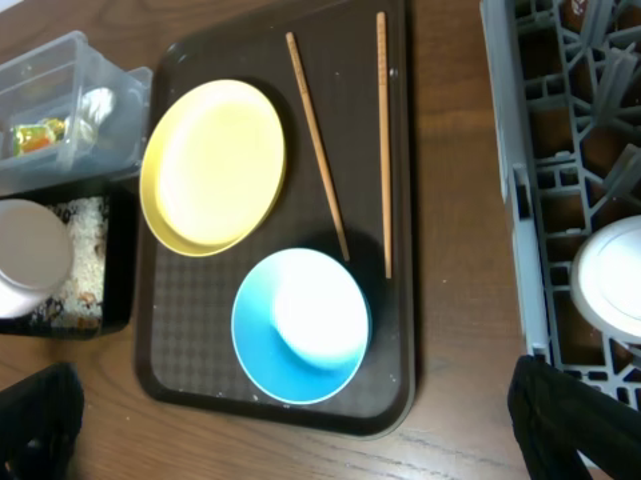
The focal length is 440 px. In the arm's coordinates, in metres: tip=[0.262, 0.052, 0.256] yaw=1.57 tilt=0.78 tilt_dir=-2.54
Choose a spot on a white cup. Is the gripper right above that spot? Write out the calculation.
White cup: at (4, 268)
Going straight down, the gripper lands at: (461, 343)
Error right in the image ≈ -0.358 m
Error up in the image ≈ 0.060 m
Image right, in the arm's axes = (cos(yaw), sin(yaw)) = (cos(1.57), sin(1.57)) = (0.001, 1.000)
Image up, in the arm's axes = (-sin(yaw), cos(yaw)) = (-1.000, 0.001)
Move = error right * image right + error up * image up = -0.358 * (0.001, 1.000) + 0.060 * (-1.000, 0.001) = (-0.060, -0.358) m
Goal = tip + move = (0.262, 0.052) + (-0.060, -0.358) = (0.202, -0.306) m
Length of the move = sqrt((-0.060)^2 + (-0.358)^2) = 0.363 m
Lined up (within 0.02 m)? 0.363 >= 0.02, so no
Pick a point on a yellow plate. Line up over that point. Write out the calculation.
Yellow plate: at (212, 171)
Going straight down, the gripper lands at: (461, 343)
Error right in the image ≈ -0.232 m
Error up in the image ≈ 0.170 m
Image right, in the arm's axes = (cos(yaw), sin(yaw)) = (cos(1.57), sin(1.57)) = (0.001, 1.000)
Image up, in the arm's axes = (-sin(yaw), cos(yaw)) = (-1.000, 0.001)
Move = error right * image right + error up * image up = -0.232 * (0.001, 1.000) + 0.170 * (-1.000, 0.001) = (-0.170, -0.232) m
Goal = tip + move = (0.262, 0.052) + (-0.170, -0.232) = (0.092, -0.180) m
Length of the move = sqrt((-0.170)^2 + (-0.232)^2) = 0.288 m
Lined up to begin with (within 0.02 m)? 0.288 >= 0.02, so no
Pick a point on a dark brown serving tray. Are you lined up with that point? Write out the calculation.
Dark brown serving tray: at (191, 375)
Going straight down, the gripper lands at: (461, 343)
Error right in the image ≈ -0.257 m
Error up in the image ≈ -0.039 m
Image right, in the arm's axes = (cos(yaw), sin(yaw)) = (cos(1.57), sin(1.57)) = (0.001, 1.000)
Image up, in the arm's axes = (-sin(yaw), cos(yaw)) = (-1.000, 0.001)
Move = error right * image right + error up * image up = -0.257 * (0.001, 1.000) + (-0.039) * (-1.000, 0.001) = (0.039, -0.257) m
Goal = tip + move = (0.262, 0.052) + (0.039, -0.257) = (0.301, -0.205) m
Length of the move = sqrt(0.039^2 + (-0.257)^2) = 0.260 m
Lined up (within 0.02 m)? 0.260 >= 0.02, so no
